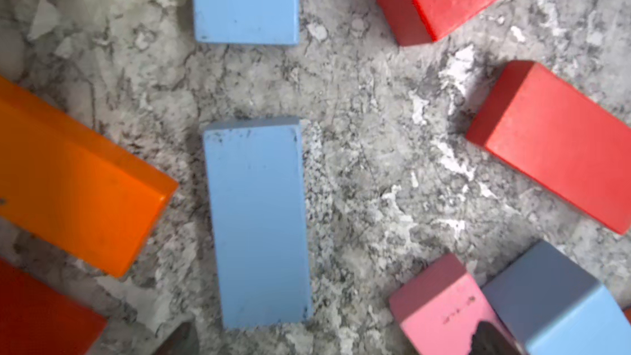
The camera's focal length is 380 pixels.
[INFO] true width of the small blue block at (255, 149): 3 centimeters
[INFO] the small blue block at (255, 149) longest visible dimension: 6 centimeters
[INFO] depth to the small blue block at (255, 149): 11 centimeters
